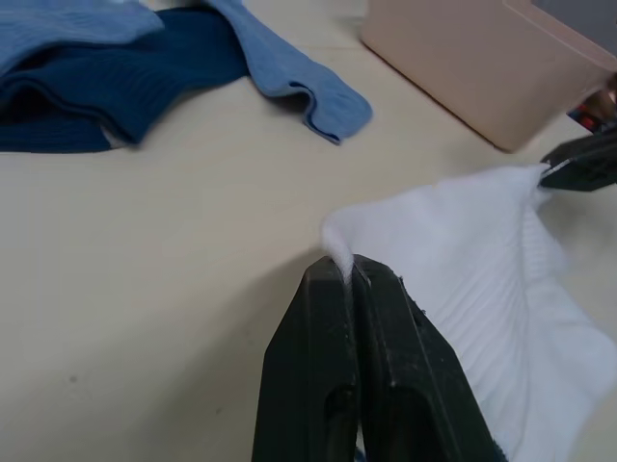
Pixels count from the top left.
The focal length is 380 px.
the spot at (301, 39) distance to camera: 35.1 cm
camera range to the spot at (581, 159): 21.1 cm
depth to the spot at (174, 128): 20.0 cm
